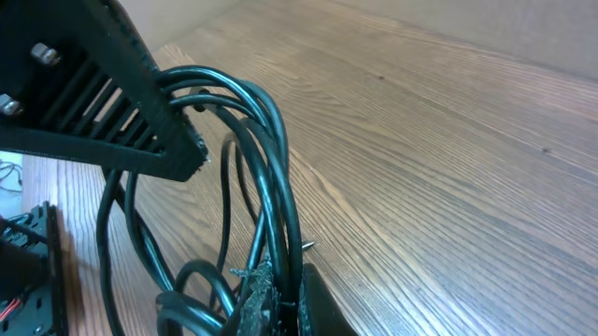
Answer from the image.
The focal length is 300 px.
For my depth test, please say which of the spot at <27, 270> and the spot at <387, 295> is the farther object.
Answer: the spot at <27, 270>
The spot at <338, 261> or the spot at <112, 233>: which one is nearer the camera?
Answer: the spot at <338, 261>
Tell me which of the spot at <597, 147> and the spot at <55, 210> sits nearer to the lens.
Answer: the spot at <597, 147>
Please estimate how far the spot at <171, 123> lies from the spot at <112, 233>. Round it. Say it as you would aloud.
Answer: forty-two centimetres
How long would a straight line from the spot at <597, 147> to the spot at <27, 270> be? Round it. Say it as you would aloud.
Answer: seventy-one centimetres
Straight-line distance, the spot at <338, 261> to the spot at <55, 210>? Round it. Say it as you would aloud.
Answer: forty-eight centimetres
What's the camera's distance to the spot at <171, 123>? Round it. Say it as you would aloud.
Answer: twelve centimetres
